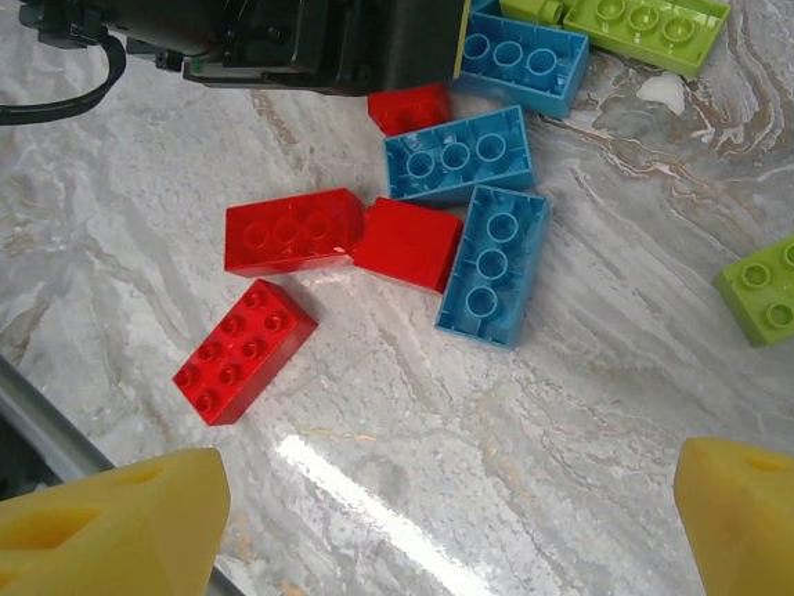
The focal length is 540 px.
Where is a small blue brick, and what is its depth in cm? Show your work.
Position in the image: (505, 226)
Edge pixels: (475, 337), (516, 192)
Size in pixels = √((516 − 475)² + (337 − 192)²) = 151 px
Real size ≈ 6.2 cm
Distance = focal length × real size / size in pixels = 540 × 6.2 / 151 = 22.2 cm
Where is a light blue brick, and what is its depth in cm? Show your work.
Position in the image: (523, 64)
Edge pixels: (512, 103), (533, 25)
Size in pixels = √((533 − 512)² + (103 − 25)²) = 81 px
Real size ≈ 3.5 cm
Distance = focal length × real size / size in pixels = 540 × 3.5 / 81 = 23.3 cm
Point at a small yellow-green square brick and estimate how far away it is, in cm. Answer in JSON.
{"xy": [779, 292], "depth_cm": 19.5}
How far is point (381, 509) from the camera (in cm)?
23.3
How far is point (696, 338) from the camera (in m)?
0.216
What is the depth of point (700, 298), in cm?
21.9
